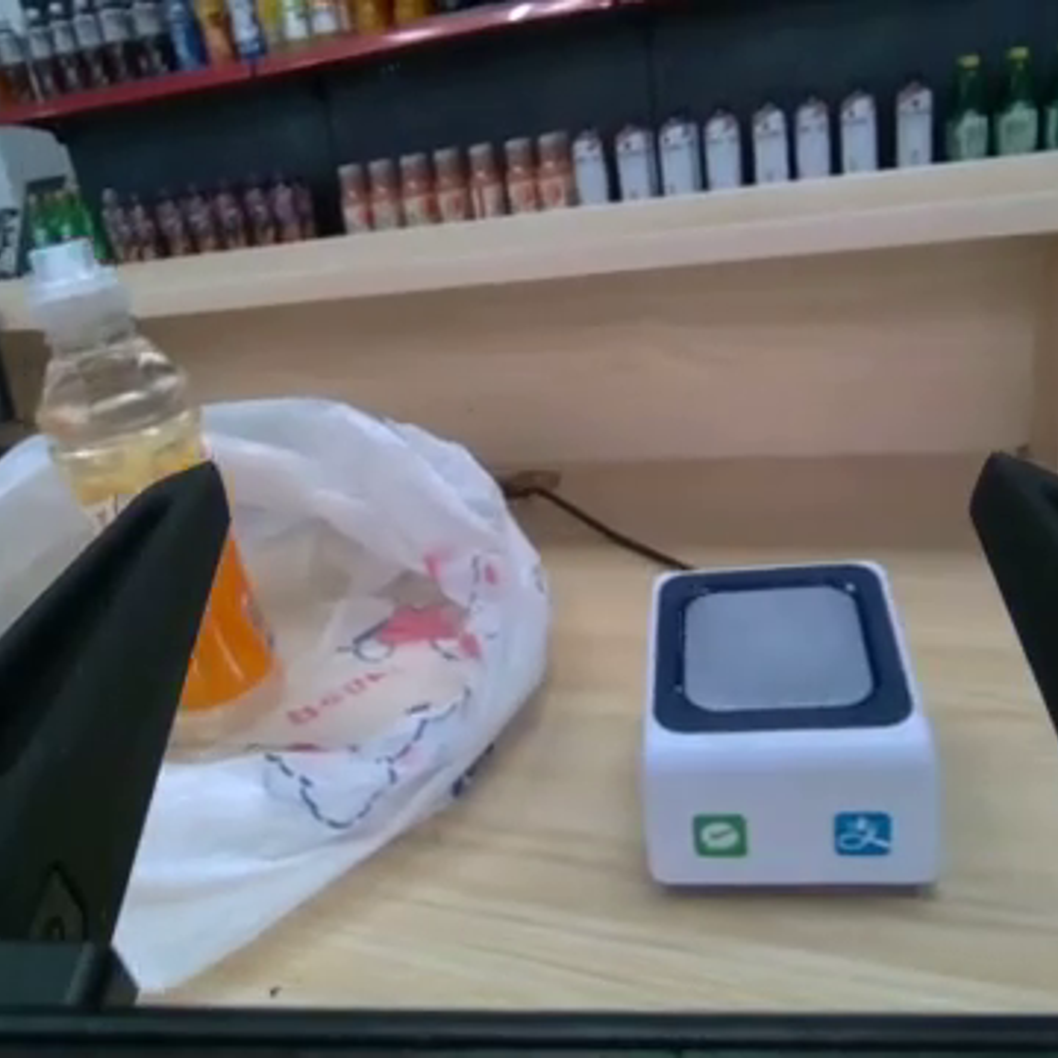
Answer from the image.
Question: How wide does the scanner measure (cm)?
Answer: 9.1

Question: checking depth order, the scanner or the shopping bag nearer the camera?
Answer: scanner

